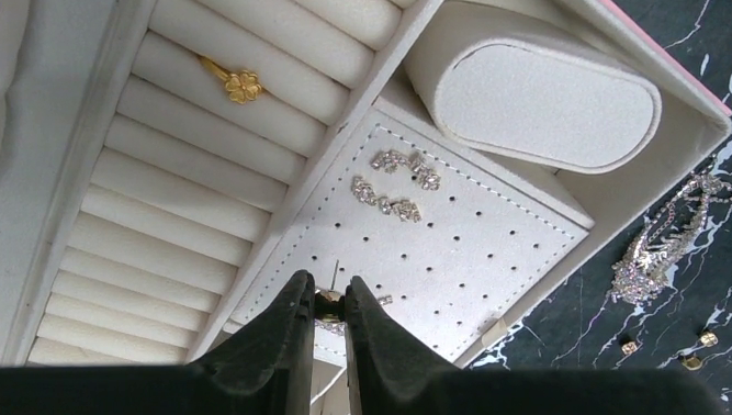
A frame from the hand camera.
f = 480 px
Q: Please estimate how far the point at (x=58, y=58) lies from the point at (x=482, y=102). (Unit: centimetres) Return JSON.
A: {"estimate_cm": 11.1}
Q: Check which of the point at (x=482, y=102) and the point at (x=450, y=287) is farther from the camera. Return JSON.
A: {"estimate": "point at (x=450, y=287)"}
Q: Quick one: depth of the point at (x=446, y=32), in centimetres? Return JSON.
A: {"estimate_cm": 13.4}
Q: Which of the two, the point at (x=667, y=154) or the point at (x=58, y=58), is further from the camera? Return JSON.
A: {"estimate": "point at (x=667, y=154)"}
